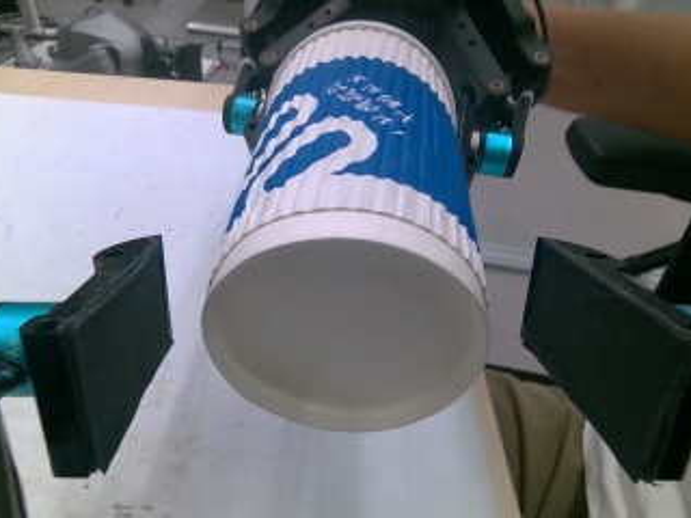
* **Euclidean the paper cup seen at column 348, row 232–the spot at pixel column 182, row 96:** 50.1 cm.
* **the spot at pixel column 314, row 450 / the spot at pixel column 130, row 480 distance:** 8.4 cm.
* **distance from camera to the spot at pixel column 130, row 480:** 20.0 cm.
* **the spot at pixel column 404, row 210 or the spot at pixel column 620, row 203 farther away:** The spot at pixel column 620, row 203.
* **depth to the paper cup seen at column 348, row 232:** 7.5 cm.
